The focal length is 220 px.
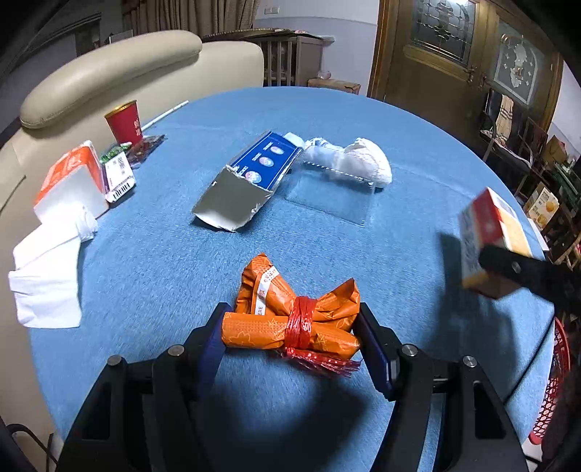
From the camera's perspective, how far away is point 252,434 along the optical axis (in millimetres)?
89

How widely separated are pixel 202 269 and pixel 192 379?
104 millimetres

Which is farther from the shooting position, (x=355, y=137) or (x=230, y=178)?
(x=355, y=137)

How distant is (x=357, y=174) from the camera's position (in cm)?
19.7

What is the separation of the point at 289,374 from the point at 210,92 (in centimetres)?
71.1

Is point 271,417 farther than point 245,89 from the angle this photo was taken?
No

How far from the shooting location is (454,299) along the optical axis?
141mm

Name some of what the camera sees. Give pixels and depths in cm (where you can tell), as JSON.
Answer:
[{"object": "red cup", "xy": [124, 122], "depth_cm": 25.3}, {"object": "orange wrapper", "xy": [291, 318], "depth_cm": 9.5}, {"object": "round table", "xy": [363, 120], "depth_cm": 35.6}, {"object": "torn blue carton", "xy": [251, 178], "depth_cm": 13.8}, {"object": "white bag", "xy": [356, 160], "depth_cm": 19.2}, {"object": "clear sheet", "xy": [330, 200]}]

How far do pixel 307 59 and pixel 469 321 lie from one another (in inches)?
85.98

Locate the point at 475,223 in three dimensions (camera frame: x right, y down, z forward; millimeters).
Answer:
(136, -18, 120)

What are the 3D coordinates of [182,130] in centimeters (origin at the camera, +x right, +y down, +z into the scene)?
(-18.9, -20.6, 31.9)

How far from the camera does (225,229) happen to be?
0.17 metres

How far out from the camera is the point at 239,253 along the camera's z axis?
0.16 m

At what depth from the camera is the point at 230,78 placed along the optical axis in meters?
0.55

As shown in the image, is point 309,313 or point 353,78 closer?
point 309,313

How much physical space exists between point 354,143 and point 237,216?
0.13m

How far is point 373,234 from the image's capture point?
178mm

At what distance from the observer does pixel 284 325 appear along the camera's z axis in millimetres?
94
